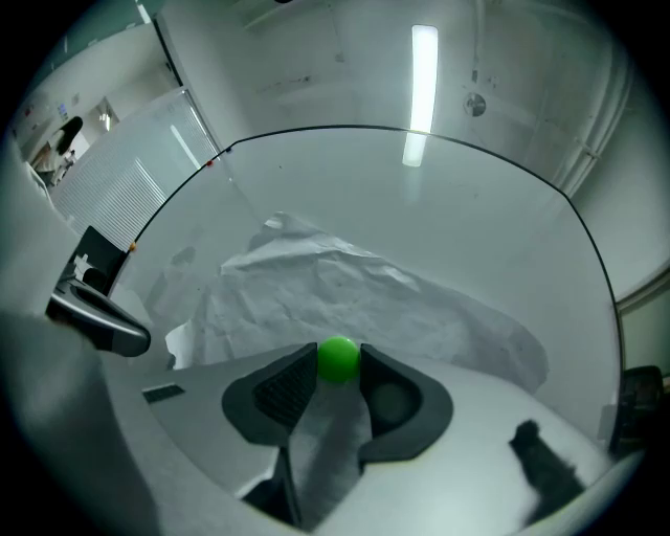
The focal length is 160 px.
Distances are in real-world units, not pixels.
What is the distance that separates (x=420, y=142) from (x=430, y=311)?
0.372 m

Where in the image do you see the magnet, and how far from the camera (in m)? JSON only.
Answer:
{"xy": [337, 357], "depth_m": 0.103}

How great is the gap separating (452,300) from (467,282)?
28 mm

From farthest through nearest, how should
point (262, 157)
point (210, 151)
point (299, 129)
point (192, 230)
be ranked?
point (210, 151), point (299, 129), point (262, 157), point (192, 230)

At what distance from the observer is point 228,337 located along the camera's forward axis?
0.370ft

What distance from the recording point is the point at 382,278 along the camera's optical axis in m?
0.128

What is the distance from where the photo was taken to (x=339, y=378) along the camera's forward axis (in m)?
0.099

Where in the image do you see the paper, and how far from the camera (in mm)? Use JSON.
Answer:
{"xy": [345, 289], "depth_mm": 127}

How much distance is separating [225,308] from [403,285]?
0.522ft

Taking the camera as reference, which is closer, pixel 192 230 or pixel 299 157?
pixel 192 230

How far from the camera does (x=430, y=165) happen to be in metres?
0.220

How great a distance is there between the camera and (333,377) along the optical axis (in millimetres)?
100

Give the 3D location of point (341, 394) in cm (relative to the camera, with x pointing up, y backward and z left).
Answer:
(-8.6, -9.0, -0.3)

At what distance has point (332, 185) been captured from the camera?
20.6cm

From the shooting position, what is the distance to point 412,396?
4.8cm

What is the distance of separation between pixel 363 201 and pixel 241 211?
0.174 meters

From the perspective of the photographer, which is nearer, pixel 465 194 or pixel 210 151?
pixel 465 194

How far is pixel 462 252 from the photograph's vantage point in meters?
0.133

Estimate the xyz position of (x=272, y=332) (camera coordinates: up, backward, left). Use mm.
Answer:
(-52, -114, 51)
